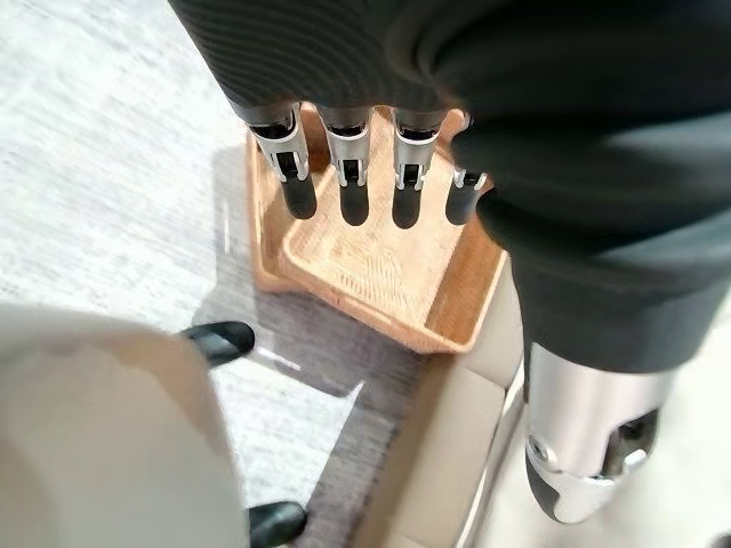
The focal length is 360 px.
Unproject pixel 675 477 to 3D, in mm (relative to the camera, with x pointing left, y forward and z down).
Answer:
(-279, 327, 173)

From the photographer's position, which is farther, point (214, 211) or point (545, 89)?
point (214, 211)

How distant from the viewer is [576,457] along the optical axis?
0.076m

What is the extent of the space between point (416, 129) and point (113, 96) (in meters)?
0.649

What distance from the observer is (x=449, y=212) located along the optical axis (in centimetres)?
16.8

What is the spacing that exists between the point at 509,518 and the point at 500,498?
0.86 inches

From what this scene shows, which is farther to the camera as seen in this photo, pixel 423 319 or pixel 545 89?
pixel 423 319

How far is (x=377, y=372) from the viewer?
65.4 centimetres

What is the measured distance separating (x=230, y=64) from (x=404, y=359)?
632mm

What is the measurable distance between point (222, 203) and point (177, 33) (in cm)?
30.0

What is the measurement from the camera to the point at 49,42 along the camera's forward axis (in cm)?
53.4

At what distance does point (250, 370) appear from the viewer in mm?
578

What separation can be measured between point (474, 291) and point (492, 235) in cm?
45.6

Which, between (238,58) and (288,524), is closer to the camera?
(238,58)

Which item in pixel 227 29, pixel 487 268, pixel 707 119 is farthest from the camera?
pixel 487 268

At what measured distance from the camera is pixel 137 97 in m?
0.570

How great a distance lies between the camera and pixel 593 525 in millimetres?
341

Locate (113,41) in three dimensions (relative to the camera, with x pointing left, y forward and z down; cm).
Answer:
(41.6, 56.6, -40.0)

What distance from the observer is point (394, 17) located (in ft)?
0.179

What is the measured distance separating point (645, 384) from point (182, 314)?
60.2 cm

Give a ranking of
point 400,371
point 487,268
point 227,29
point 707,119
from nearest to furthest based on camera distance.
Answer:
point 707,119 → point 227,29 → point 487,268 → point 400,371

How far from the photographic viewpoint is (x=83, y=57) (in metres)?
0.549

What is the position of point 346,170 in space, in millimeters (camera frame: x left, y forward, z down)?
(12, 160, -55)
